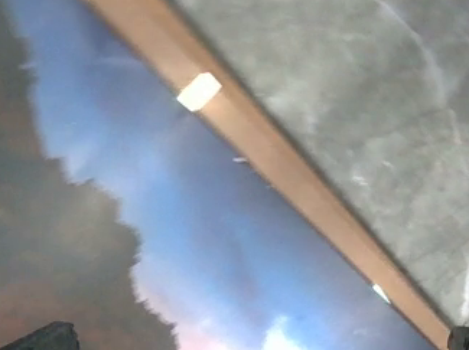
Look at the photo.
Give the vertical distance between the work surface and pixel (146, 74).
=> 0.0 centimeters
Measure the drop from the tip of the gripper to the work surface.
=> 9.6 centimeters
